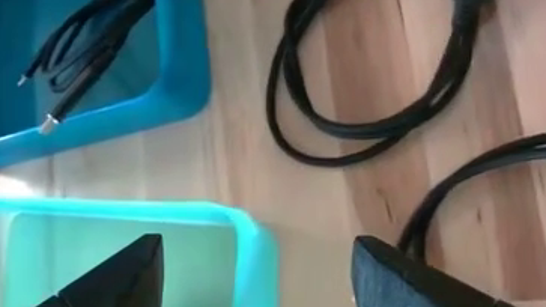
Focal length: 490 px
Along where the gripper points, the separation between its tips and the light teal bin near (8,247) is 26 centimetres.
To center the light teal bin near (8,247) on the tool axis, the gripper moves 18 centimetres to the left and 13 centimetres down.
